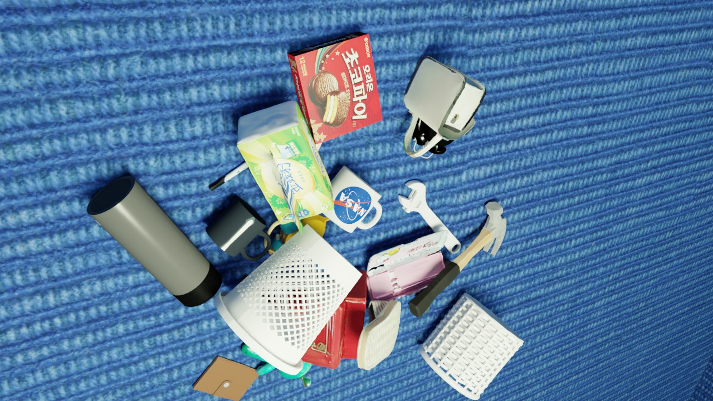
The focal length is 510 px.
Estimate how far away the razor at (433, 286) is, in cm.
123.2
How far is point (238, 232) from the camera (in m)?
0.855
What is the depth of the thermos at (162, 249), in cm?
83.3
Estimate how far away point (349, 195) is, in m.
0.921
